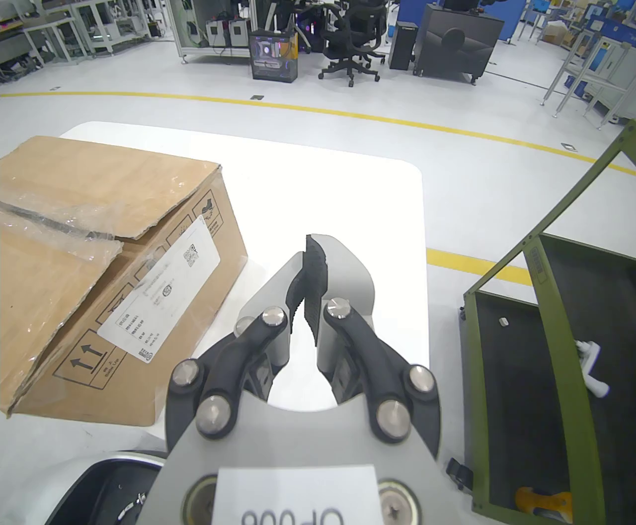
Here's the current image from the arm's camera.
Judge whether the cart seen at <541, 349> lies more than 40 centimeters away from the camera.
A) No
B) Yes
Answer: B)
What's the camera's distance to the surface at <540, 342>?
A) 34 centimeters
B) 22 centimeters
C) 81 centimeters
D) 52 centimeters
Answer: C)
From this vantage point, how far off is the box seen at <94, 257>?
A) 37 centimeters
B) 166 centimeters
C) 79 centimeters
D) 18 centimeters
Answer: D)
dist the cart seen at <541, 349> to the box seen at <94, 257>?
A) 75 centimeters
B) 123 centimeters
C) 203 centimeters
D) 335 centimeters
Answer: B)
Which one's further back, the surface at <273, 61> or the surface at <507, 38>?
A) the surface at <507, 38>
B) the surface at <273, 61>
Answer: A)
Measure the surface at <507, 38> to the surface at <468, 215>, straight line.
A) 338 centimeters
B) 2436 centimeters
C) 652 centimeters
D) 1261 centimeters
Answer: C)
